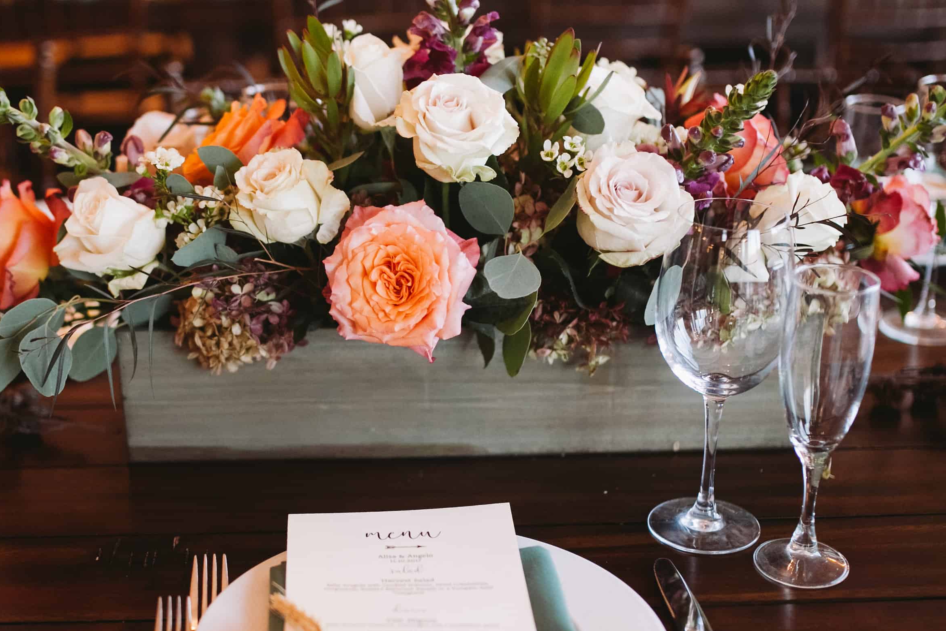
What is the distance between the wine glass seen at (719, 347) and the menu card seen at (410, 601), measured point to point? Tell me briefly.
They're about 26.0 cm apart.
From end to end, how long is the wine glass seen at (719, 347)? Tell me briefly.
It's about 22.2 cm long.
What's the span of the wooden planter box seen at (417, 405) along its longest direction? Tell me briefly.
I'd say 48.3 cm.
